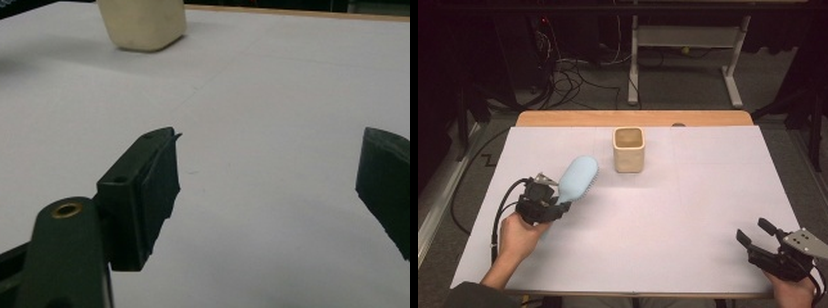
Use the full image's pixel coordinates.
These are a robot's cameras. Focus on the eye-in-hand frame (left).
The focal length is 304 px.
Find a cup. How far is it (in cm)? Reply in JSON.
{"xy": [138, 9], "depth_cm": 33.0}
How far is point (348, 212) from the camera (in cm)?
16.3
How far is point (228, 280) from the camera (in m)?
0.138
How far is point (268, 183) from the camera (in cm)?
18.4
